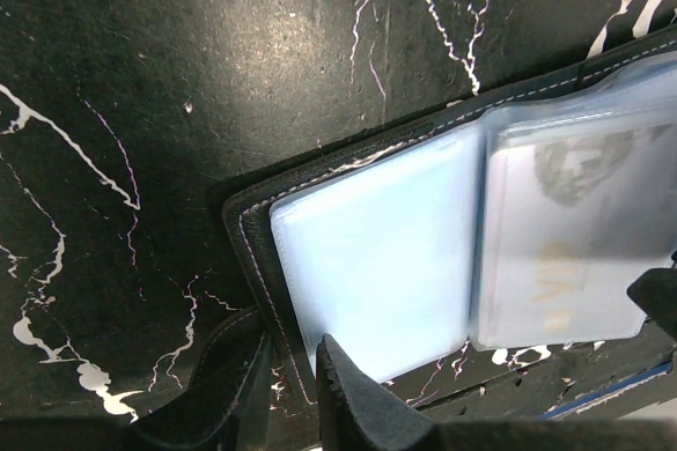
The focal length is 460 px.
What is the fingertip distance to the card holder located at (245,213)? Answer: ~53 mm
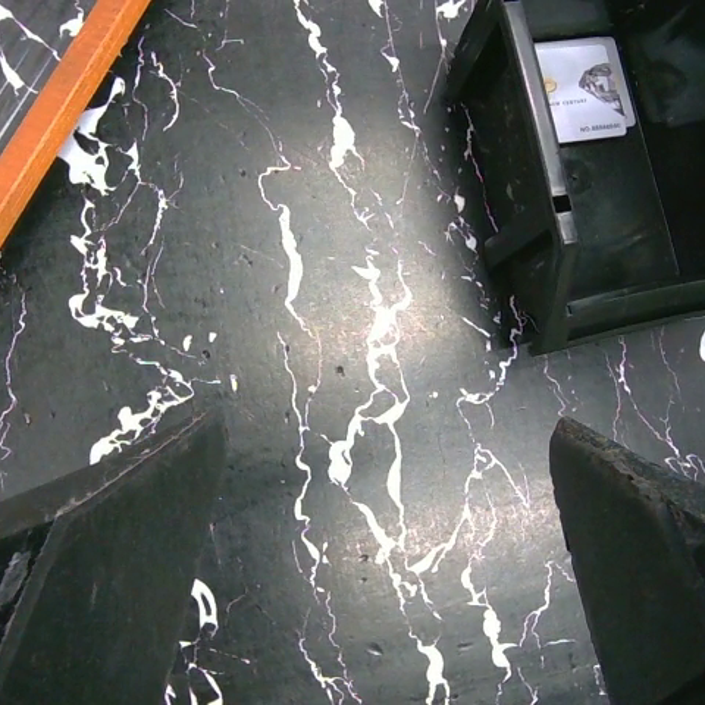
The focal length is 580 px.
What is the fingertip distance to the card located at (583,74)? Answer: ~264 mm
